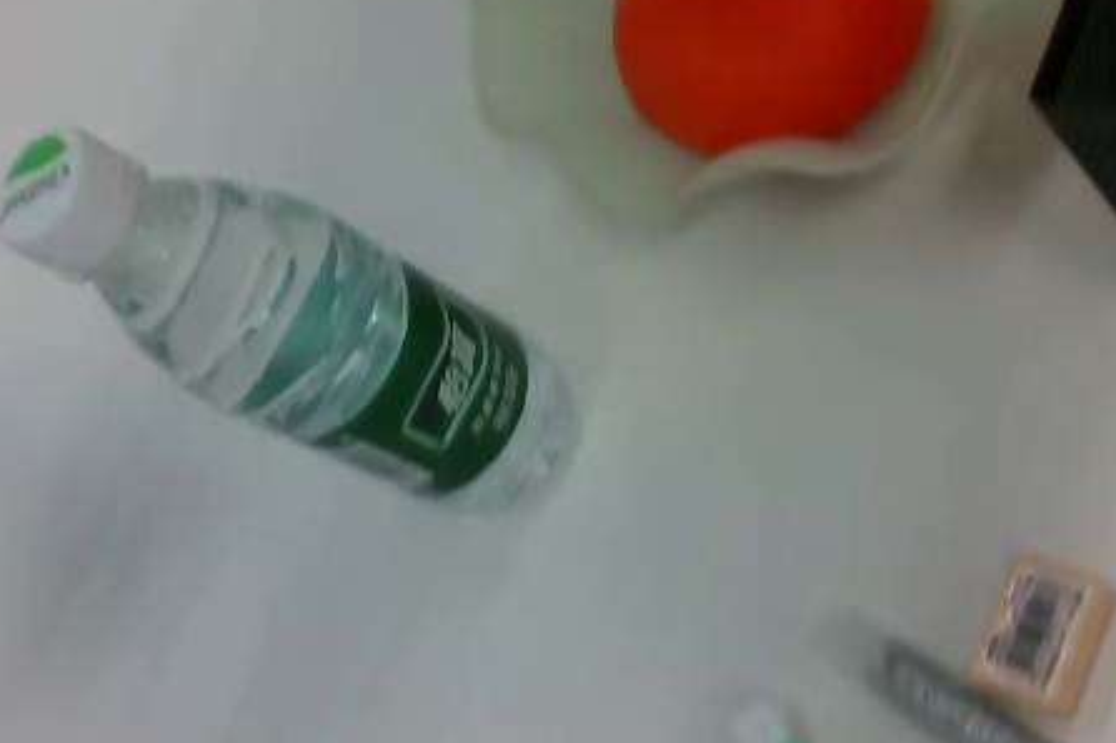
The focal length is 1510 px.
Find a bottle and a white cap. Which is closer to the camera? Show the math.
Bottle: pixel (276, 313), depth ≈ 37.7 cm
White cap: pixel (71, 191), depth ≈ 34.0 cm
Depths: 34.0 < 37.7
Answer: white cap
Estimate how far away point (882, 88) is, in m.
0.414
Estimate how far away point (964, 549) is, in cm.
36.9
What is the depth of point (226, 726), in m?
0.503
